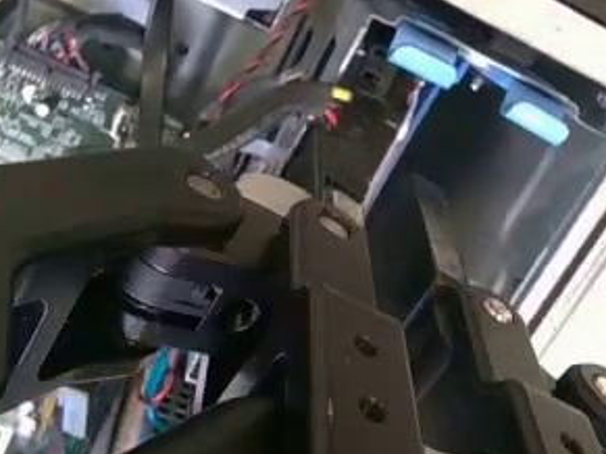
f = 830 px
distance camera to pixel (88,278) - 3.9 inches
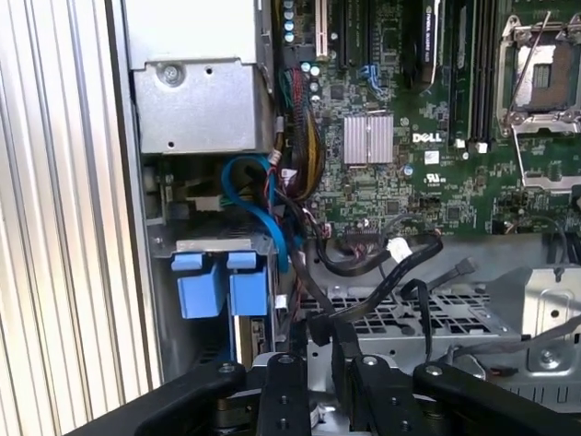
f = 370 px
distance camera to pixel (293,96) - 10.1 inches
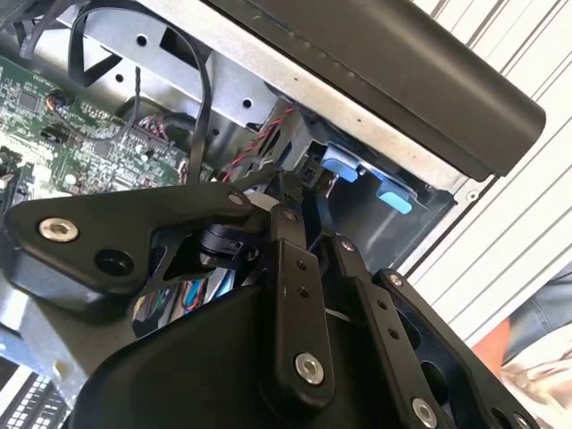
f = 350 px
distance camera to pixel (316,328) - 3.0 inches
